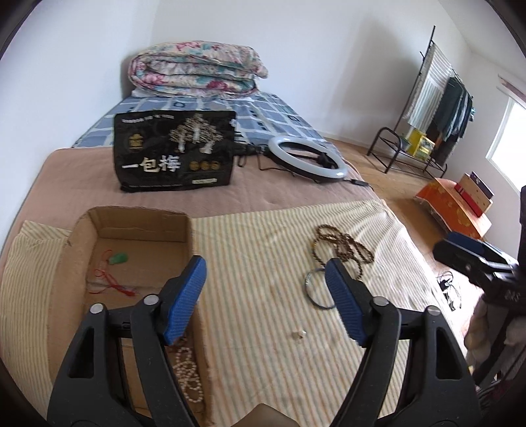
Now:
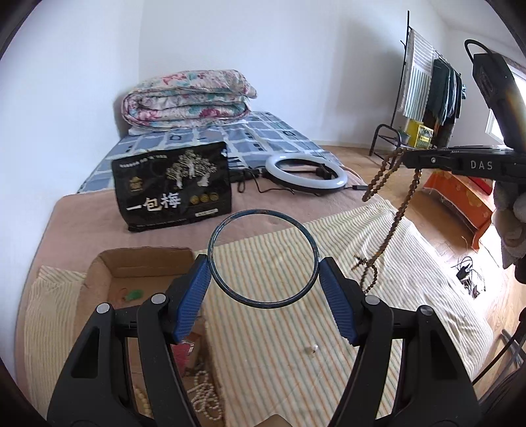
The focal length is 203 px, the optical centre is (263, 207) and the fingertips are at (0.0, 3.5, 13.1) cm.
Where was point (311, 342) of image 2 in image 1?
[298, 327]
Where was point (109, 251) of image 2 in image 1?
[99, 208]
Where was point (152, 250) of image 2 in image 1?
[145, 211]
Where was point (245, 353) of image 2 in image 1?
[231, 331]
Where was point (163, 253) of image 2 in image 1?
[157, 216]
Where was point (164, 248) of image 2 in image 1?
[158, 211]
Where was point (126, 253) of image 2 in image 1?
[117, 212]
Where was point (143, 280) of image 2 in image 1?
[130, 243]
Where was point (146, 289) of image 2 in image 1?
[133, 254]
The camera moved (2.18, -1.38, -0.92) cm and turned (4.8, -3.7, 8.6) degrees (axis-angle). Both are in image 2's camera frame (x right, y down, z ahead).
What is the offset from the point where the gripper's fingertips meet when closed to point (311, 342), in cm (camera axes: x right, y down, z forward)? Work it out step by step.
In image 1: (298, 327)
Lens distortion: noticeable, but triangulation still works here
With the camera's turn undone = (298, 327) rotated by (-4.8, 3.7, -8.6) degrees = (334, 345)
Shift in x = 334 − 311 = 23 px
Pixels from centre = 334 − 263 = 71 px
Depth = (focal length × move right − pixels from centre × move ahead) / shift = (203 × 2.18 − 71 × (-0.92)) / 23 = (442.54 − (-65.32)) / 23 = 507.86 / 23 = 22.1 cm
Right of the camera ≈ 6.4 cm
Down from the camera ≈ 18.1 cm
Offset = (right, down, depth) − fingertips = (6.4, 18.1, 22.1) − (0.0, 3.5, 13.1) = (6.4, 14.6, 9.0) cm
Is that point where the fingertips would close? no
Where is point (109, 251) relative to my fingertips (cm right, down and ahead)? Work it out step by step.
In image 1: (99, 208)
Lens distortion: too large to triangulate
Depth ≈ 23.2 cm
Right of the camera ≈ -22.8 cm
Down from the camera ≈ 6.6 cm
Offset = (right, down, depth) − fingertips = (-22.8, 6.6, 23.2) − (0.0, 3.5, 13.1) = (-22.8, 3.1, 10.1) cm
Is that point where the fingertips would close? no
